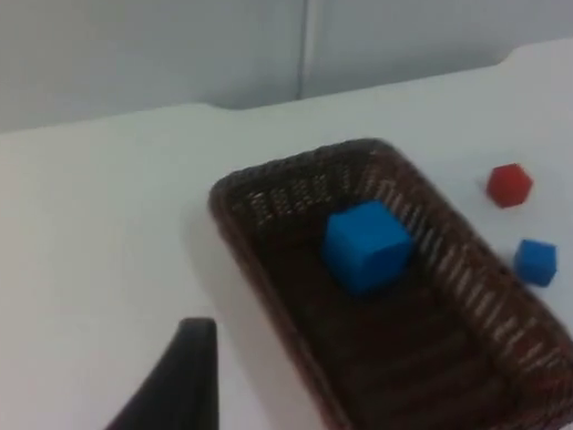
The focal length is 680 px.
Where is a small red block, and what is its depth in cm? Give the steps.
Location: (509, 183)
Edge pixels: (509, 164), (509, 206)
Size in pixels = 206 - 164 = 42 px
True size ≈ 4.1 cm
Distance = focal length · true size / size in pixels = 680 · 4.1 / 42 = 66.4 cm
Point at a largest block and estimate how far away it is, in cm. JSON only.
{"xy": [365, 245], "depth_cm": 54.6}
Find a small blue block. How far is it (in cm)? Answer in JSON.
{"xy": [536, 262], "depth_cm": 58.5}
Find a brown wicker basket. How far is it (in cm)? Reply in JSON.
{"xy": [298, 183], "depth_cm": 62.0}
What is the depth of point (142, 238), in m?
0.633
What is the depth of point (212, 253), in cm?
62.2
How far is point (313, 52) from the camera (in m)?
0.789
